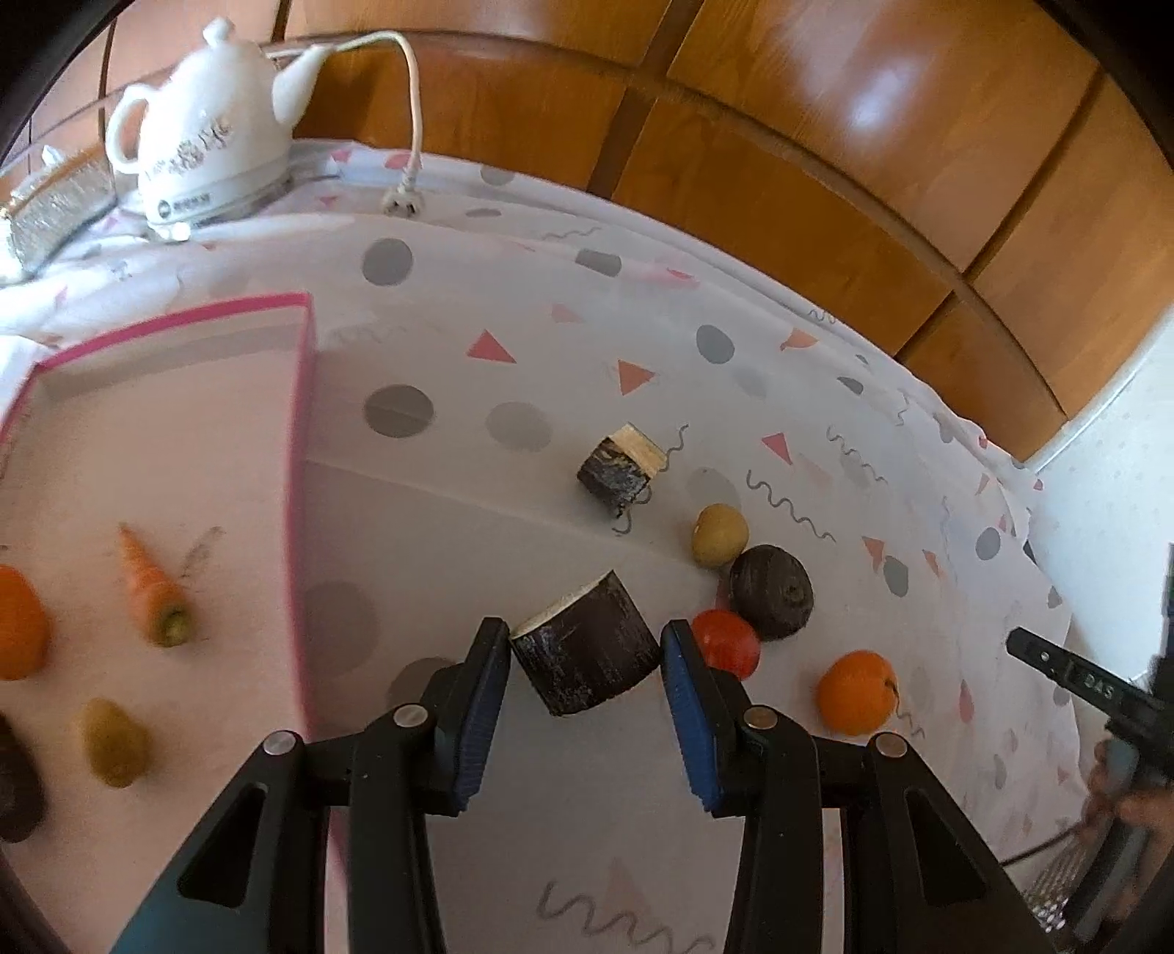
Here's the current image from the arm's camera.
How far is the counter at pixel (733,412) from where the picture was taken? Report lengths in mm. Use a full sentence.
Measured from the camera, the counter at pixel (733,412) is 262 millimetres away.
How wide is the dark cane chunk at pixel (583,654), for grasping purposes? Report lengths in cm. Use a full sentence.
A gripper closing on the dark cane chunk at pixel (583,654) needs an opening of about 3.2 centimetres.
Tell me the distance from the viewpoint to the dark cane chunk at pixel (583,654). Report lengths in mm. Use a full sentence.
The camera sees the dark cane chunk at pixel (583,654) at a depth of 102 millimetres.
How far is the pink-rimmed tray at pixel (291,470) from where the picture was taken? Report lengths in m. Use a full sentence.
The estimated depth of the pink-rimmed tray at pixel (291,470) from the camera is 0.118 metres.
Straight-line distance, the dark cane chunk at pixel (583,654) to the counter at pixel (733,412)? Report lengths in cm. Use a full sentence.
Taking depth into account, the dark cane chunk at pixel (583,654) and the counter at pixel (733,412) are 20.7 centimetres apart.
